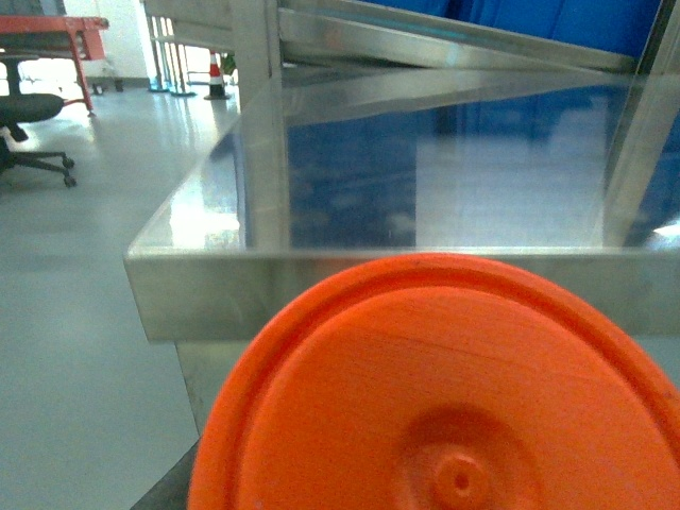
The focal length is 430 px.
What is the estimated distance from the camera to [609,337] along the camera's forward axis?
0.227 feet

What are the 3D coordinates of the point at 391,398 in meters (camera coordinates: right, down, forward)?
(0.007, 0.021, 0.068)

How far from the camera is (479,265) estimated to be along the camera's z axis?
0.074 meters

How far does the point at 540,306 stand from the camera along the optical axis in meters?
0.071

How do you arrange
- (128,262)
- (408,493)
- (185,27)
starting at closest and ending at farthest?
1. (408,493)
2. (128,262)
3. (185,27)

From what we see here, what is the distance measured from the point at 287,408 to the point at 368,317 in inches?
0.76

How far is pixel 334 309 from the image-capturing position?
0.236 feet

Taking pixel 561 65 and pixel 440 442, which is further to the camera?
pixel 561 65

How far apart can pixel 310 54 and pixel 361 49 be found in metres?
0.077

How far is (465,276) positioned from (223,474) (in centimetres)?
5.0

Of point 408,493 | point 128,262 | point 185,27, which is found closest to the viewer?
point 408,493

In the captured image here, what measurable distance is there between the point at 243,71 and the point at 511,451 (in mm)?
655

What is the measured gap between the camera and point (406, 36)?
62.6cm

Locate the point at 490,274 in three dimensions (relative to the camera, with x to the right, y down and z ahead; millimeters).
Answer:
(25, 2, 73)

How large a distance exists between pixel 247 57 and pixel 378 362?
647 mm

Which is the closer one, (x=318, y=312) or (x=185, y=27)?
(x=318, y=312)

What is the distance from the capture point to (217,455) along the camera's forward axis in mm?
65

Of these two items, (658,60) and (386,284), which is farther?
(658,60)

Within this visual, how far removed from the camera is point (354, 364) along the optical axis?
0.226 feet

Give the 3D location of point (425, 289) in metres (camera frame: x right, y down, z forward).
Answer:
(0.013, 0.004, 0.072)

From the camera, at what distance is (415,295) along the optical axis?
0.071 meters

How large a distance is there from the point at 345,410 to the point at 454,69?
27.11 inches

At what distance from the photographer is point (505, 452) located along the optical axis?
0.065 meters
